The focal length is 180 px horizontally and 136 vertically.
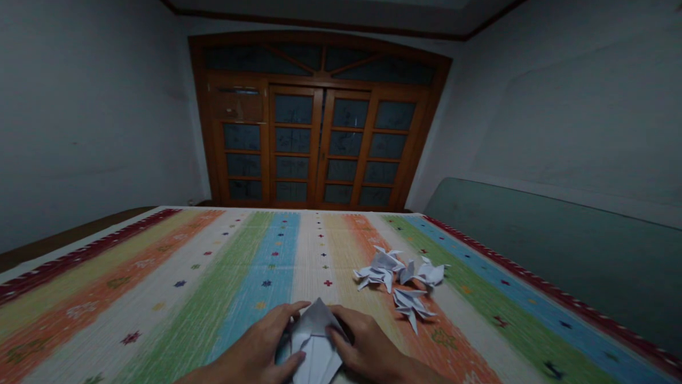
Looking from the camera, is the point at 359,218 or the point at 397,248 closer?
the point at 397,248

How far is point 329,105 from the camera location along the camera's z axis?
6.219 ft

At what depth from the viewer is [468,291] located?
0.508 m

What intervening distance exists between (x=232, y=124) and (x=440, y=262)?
90.67 inches

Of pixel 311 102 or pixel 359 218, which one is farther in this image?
pixel 311 102

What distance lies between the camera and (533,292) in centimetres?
54.7

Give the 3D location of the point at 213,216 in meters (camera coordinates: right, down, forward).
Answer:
(-0.570, 0.144, 0.734)

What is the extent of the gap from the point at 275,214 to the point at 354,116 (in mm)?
1861

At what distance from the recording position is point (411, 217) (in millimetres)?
997

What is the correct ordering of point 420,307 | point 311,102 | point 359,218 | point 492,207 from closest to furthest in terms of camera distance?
point 420,307 → point 359,218 → point 492,207 → point 311,102

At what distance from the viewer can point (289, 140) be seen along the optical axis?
79.82 inches

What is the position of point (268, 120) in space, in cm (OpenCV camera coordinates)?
(-80.8, -105.4, 187.5)

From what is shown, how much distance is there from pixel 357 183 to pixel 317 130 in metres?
1.015

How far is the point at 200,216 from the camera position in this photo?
0.717 metres

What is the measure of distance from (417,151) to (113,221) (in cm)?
267.4

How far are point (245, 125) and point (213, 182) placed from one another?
1078 millimetres

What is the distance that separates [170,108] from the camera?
1.596 meters

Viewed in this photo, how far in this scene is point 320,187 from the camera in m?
2.373

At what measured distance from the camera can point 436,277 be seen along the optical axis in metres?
0.502

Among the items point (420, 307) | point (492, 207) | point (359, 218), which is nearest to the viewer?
point (420, 307)

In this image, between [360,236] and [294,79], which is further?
[294,79]

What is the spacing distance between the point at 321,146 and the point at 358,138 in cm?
46.9

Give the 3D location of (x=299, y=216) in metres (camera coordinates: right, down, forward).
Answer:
(-0.198, 0.152, 0.830)
